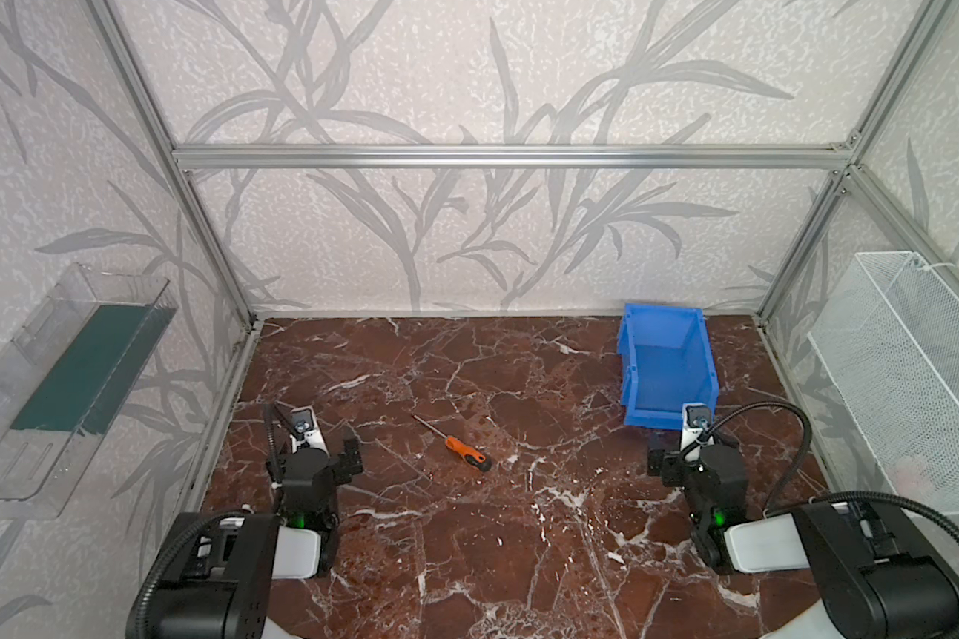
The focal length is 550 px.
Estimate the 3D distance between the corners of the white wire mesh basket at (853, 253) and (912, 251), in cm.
9.6
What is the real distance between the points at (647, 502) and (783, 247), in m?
0.629
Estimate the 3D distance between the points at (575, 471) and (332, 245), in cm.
66.6
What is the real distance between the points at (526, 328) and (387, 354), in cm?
31.0
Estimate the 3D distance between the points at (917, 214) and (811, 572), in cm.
66.3
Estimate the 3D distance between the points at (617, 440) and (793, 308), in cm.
52.7
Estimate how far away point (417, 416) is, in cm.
105.8
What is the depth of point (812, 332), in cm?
93.7
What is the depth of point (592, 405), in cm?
108.5
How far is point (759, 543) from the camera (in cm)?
64.0
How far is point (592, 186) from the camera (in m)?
1.040
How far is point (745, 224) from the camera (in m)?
1.106
